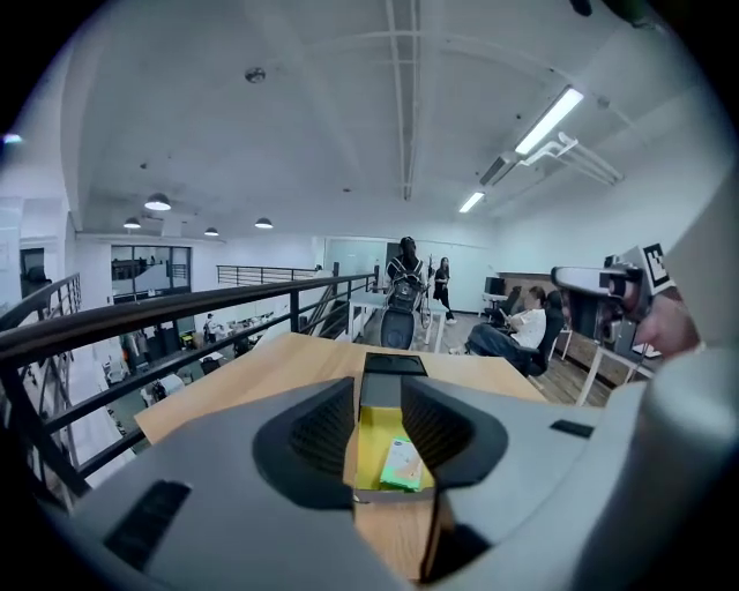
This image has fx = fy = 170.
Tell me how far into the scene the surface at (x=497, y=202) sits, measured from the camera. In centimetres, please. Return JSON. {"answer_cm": 371.6}
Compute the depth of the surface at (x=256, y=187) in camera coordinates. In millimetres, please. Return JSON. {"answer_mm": 4047}
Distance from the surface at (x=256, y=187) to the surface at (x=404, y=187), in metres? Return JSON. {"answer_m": 4.220}
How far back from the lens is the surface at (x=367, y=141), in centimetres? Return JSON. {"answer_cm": 265.7}
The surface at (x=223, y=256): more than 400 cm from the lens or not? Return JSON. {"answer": true}
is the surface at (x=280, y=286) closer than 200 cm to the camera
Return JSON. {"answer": true}
